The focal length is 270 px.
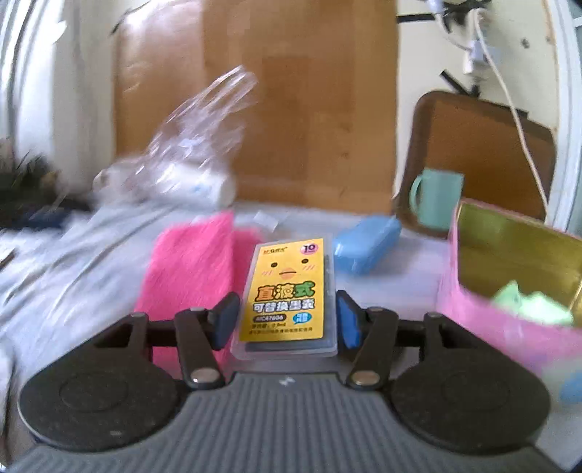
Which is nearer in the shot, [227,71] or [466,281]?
[466,281]

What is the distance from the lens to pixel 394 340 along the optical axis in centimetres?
7.1

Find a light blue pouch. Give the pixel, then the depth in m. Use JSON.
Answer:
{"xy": [366, 247], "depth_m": 0.289}

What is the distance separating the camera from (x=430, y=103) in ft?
1.396

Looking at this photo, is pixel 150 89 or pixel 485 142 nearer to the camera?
pixel 485 142

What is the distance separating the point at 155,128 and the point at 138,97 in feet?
0.395

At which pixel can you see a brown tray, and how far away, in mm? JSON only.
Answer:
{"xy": [487, 146], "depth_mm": 411}

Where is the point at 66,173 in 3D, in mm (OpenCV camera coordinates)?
(-723, -196, 642)

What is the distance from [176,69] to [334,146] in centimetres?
43.8

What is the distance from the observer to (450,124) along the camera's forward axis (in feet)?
1.394

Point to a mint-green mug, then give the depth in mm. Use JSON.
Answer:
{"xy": [437, 200], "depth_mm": 435}

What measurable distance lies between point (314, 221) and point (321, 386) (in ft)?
1.350

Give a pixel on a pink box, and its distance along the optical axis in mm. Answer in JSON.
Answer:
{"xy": [483, 327], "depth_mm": 127}

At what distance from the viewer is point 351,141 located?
1.714ft

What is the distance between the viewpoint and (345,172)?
55.0 centimetres

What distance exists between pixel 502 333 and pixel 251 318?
0.154 m

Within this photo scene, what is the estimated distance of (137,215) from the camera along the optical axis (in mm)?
447

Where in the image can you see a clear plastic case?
[287, 299]

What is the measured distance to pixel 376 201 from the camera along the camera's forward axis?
21.82 inches

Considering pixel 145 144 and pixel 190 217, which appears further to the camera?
pixel 145 144

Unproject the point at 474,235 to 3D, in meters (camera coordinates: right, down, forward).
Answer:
(0.317, 0.004, 0.373)

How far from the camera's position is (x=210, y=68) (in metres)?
0.519
